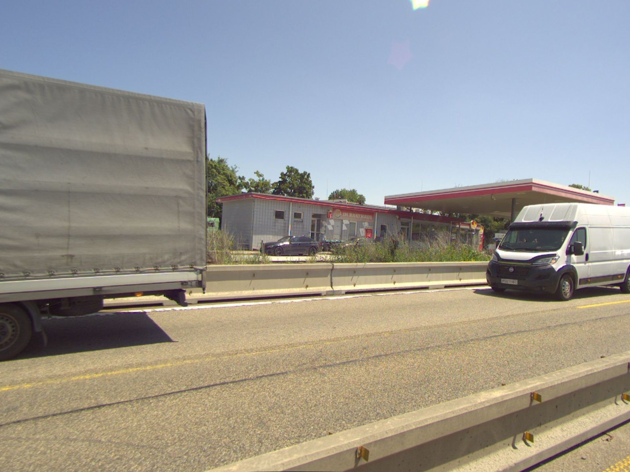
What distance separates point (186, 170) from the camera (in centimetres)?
531

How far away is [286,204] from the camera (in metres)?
33.1

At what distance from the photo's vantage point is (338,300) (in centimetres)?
906

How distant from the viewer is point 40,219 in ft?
14.3

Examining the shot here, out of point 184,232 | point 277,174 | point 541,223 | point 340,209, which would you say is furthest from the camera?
point 277,174

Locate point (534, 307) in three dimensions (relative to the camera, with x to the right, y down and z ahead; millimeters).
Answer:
(4895, 1546, 8895)

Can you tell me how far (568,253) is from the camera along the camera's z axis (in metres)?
11.0

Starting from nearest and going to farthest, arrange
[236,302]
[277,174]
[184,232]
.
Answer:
1. [184,232]
2. [236,302]
3. [277,174]

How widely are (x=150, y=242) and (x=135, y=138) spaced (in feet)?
4.34

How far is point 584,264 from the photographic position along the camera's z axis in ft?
37.6

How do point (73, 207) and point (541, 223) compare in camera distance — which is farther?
point (541, 223)

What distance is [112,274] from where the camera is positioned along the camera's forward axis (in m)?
4.81

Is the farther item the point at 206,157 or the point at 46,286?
the point at 206,157

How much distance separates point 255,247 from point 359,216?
27.7 m

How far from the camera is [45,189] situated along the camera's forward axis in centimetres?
443

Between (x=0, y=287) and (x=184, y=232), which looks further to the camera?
(x=184, y=232)

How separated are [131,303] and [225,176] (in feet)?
7.65

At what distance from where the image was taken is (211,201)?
5.50 metres

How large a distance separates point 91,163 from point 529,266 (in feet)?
36.5

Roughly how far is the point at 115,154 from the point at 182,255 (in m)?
1.51

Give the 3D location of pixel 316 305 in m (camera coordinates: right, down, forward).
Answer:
(0.02, 1.42, 8.32)

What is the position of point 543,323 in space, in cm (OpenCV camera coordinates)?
(406, 150, 708)

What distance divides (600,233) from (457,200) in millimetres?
26286
